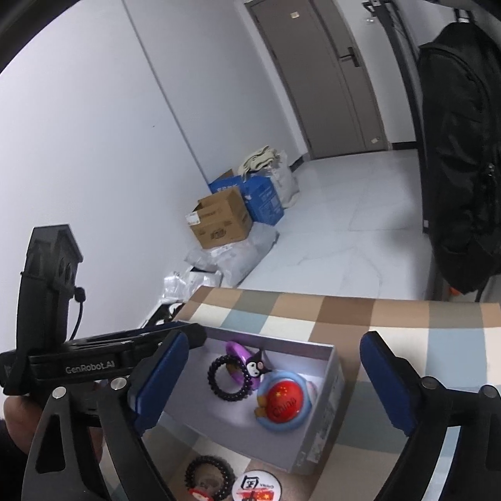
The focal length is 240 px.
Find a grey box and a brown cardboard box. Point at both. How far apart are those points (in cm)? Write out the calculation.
Grey box: at (229, 423), depth ≈ 19.1 cm
Brown cardboard box: at (220, 220), depth ≈ 107.7 cm
Difference across the image ≈ 42.9 cm
Depth difference = 107.7 - 19.1 = 88.6 cm
Distance = √(difference across the image² + depth difference²) = √(42.9² + 88.6²) = 98.4 cm
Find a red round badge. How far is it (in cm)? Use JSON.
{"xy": [284, 397], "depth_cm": 18.9}
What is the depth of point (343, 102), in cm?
174.2
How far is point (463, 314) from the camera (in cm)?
18.3
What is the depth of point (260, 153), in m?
1.309
